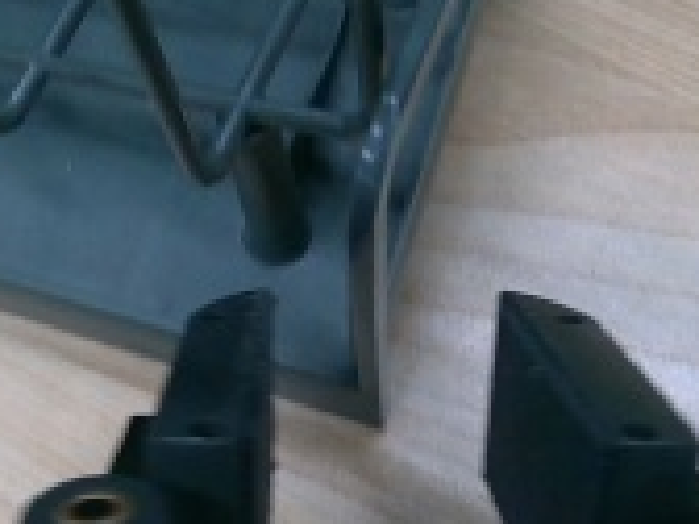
point x=52, y=459 z distance from camera = 135 millimetres
depth at point x=14, y=438 = 137 millimetres
point x=139, y=289 range from camera = 117 millimetres
3D distance between point x=493, y=234 and point x=484, y=363 = 22 millimetres
3D dist point x=592, y=230 to point x=139, y=289 = 73 millimetres
